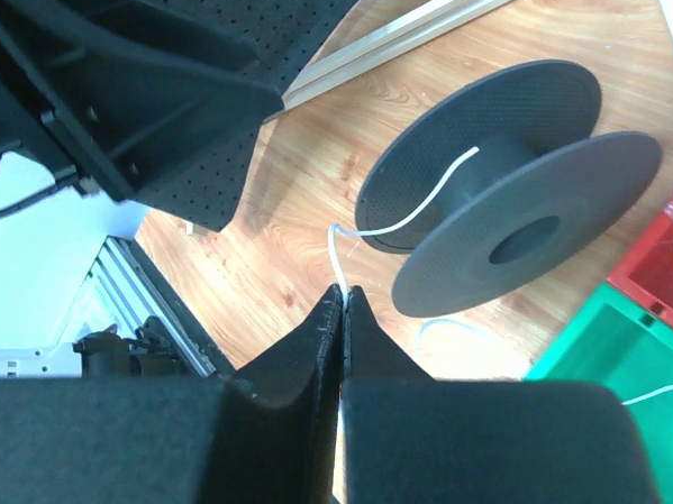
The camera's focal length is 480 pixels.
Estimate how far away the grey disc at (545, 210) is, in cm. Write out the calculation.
Physical size ~ 18.4 cm
Endpoints: (396, 304), (656, 142)
Size in pixels = sqrt((656 - 396)**2 + (304 - 142)**2) = 306 px
Depth = focal length * physical size / size in pixels = 480 * 18.4 / 306 = 28.9 cm
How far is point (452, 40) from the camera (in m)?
0.523
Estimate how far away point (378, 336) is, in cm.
10.0
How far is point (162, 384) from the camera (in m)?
0.033
